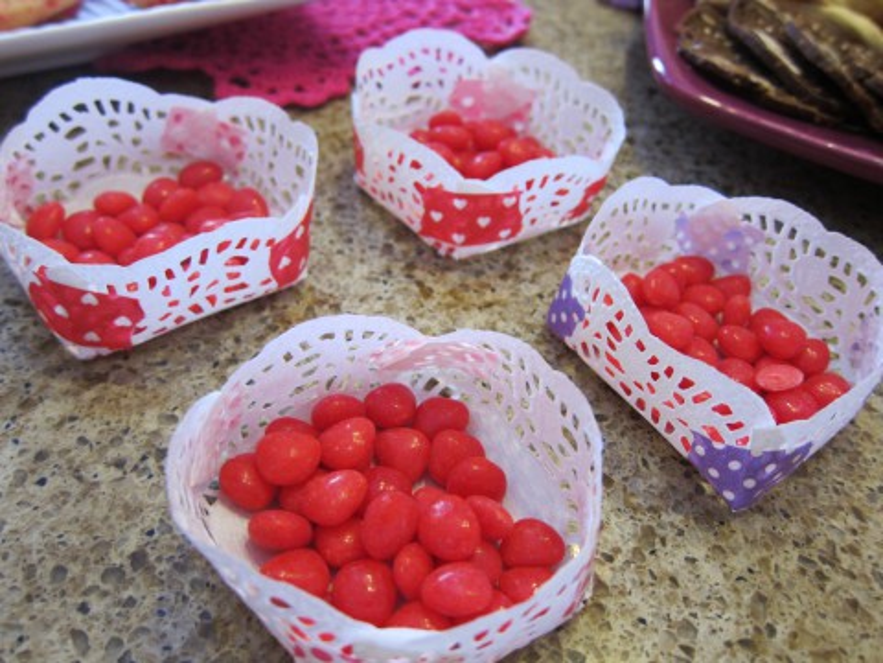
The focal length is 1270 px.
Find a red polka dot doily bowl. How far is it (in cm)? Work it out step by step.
Location: (479, 100)
Opposite edges: (354, 115), (609, 166)
Size in pixels = sqrt((609 - 354)^2 + (166 - 115)^2) = 260 px
Actual size: about 8.7 cm
Distance = focal length * actual size / size in pixels = 1270 * 8.7 / 260 = 42.5 cm
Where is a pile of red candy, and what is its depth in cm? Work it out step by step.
Location: (389, 512)
Opposite edges: (234, 457), (550, 571)
Size in pixels = sqrt((550 - 234)^2 + (571 - 457)^2) = 336 px
Actual size: about 8.2 cm
Distance = focal length * actual size / size in pixels = 1270 * 8.2 / 336 = 31.0 cm
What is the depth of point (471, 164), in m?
0.415
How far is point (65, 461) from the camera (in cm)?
33.6
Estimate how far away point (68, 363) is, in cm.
35.9
